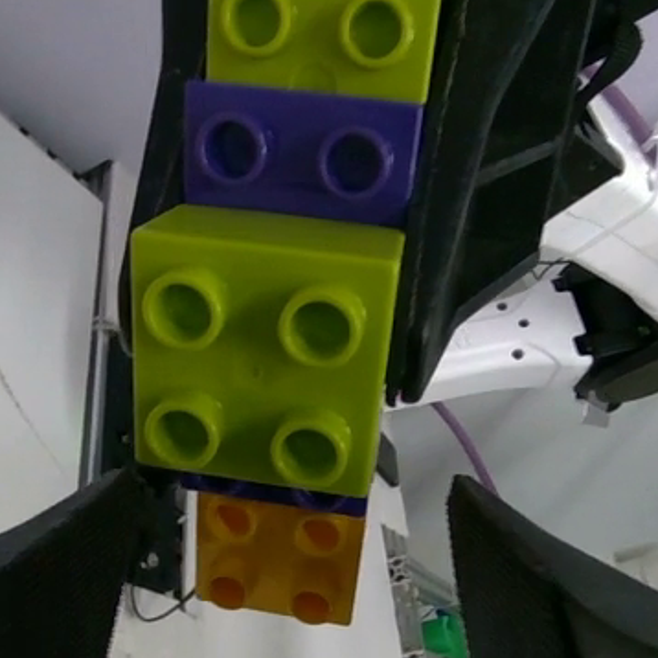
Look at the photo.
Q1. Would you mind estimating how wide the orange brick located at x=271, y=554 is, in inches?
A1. 1.1

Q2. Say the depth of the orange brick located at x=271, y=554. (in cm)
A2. 11.9

